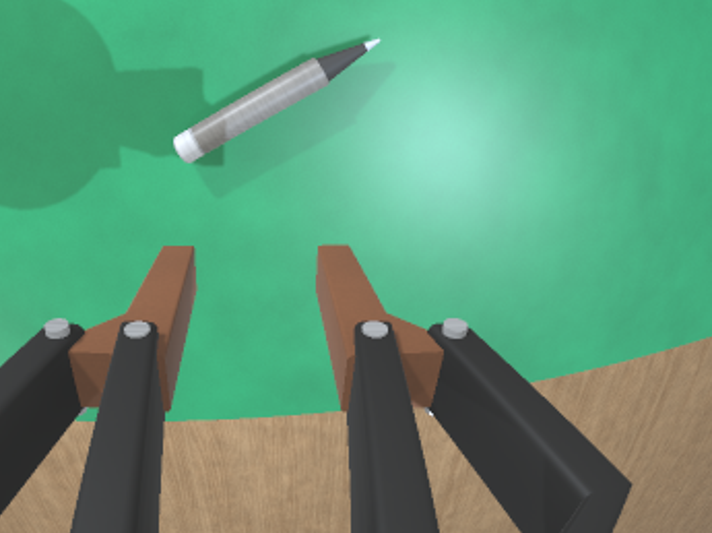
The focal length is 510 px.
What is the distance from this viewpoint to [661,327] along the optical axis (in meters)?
0.279

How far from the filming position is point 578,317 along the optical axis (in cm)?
25.8

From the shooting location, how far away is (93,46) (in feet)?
0.516

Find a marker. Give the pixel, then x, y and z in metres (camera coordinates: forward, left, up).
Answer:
[265,102], at (0.170, 0.031, 0.058)

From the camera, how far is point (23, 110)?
0.160 meters

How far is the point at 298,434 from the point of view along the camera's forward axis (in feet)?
4.888

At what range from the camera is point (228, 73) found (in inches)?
6.82

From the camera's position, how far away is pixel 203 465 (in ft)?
4.882

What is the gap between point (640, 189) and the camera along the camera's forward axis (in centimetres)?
23.3
